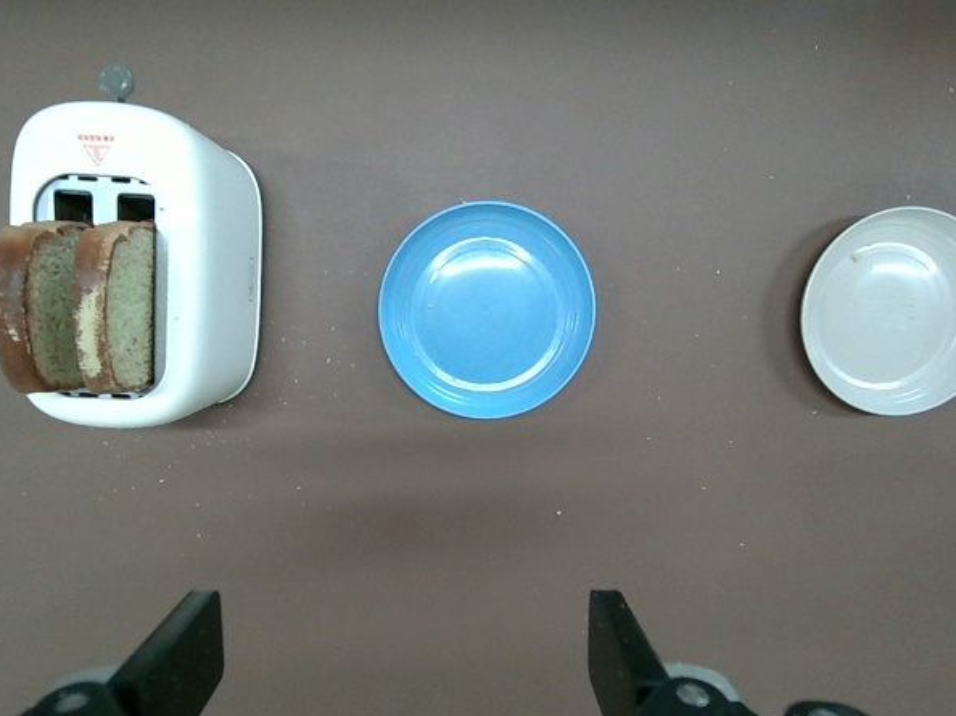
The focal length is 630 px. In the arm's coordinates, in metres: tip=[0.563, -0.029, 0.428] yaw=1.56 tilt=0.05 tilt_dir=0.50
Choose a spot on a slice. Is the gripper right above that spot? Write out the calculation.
Slice: pixel (113, 296)
Spot straight below the gripper: (424, 373)
Error right in the picture ≈ -0.178 m
Error up in the picture ≈ 0.080 m
Picture right, in the arm's axes = (cos(yaw), sin(yaw)) = (cos(1.56), sin(1.56)) = (0.011, 1.000)
Picture up, in the arm's axes = (-sin(yaw), cos(yaw)) = (-1.000, 0.011)
Move = error right * picture right + error up * picture up = -0.178 * (0.011, 1.000) + 0.080 * (-1.000, 0.011) = (-0.082, -0.177) m
Goal = tip + move = (0.563, -0.029) + (-0.082, -0.177) = (0.481, -0.206) m
Distance to move = sqrt((-0.082)^2 + (-0.177)^2) = 0.195 m
Lined up (within 0.02 m)? 0.195 >= 0.02, so no
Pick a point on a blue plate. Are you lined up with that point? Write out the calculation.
Blue plate: pixel (485, 292)
Spot straight below the gripper: (424, 373)
Error right in the picture ≈ 0.058 m
Error up in the picture ≈ 0.074 m
Picture right, in the arm's axes = (cos(yaw), sin(yaw)) = (cos(1.56), sin(1.56)) = (0.011, 1.000)
Picture up, in the arm's axes = (-sin(yaw), cos(yaw)) = (-1.000, 0.011)
Move = error right * picture right + error up * picture up = 0.058 * (0.011, 1.000) + 0.074 * (-1.000, 0.011) = (-0.073, 0.059) m
Goal = tip + move = (0.563, -0.029) + (-0.073, 0.059) = (0.490, 0.030) m
Distance to move = sqrt((-0.073)^2 + 0.059^2) = 0.094 m
Lined up (within 0.02 m)? 0.094 >= 0.02, so no
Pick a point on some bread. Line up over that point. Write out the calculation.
Bread: pixel (34, 255)
Spot straight below the gripper: (424, 373)
Error right in the picture ≈ -0.219 m
Error up in the picture ≈ 0.105 m
Picture right, in the arm's axes = (cos(yaw), sin(yaw)) = (cos(1.56), sin(1.56)) = (0.011, 1.000)
Picture up, in the arm's axes = (-sin(yaw), cos(yaw)) = (-1.000, 0.011)
Move = error right * picture right + error up * picture up = -0.219 * (0.011, 1.000) + 0.105 * (-1.000, 0.011) = (-0.107, -0.218) m
Goal = tip + move = (0.563, -0.029) + (-0.107, -0.218) = (0.456, -0.247) m
Distance to move = sqrt((-0.107)^2 + (-0.218)^2) = 0.243 m
Lined up to begin with (within 0.02 m)? 0.243 >= 0.02, so no
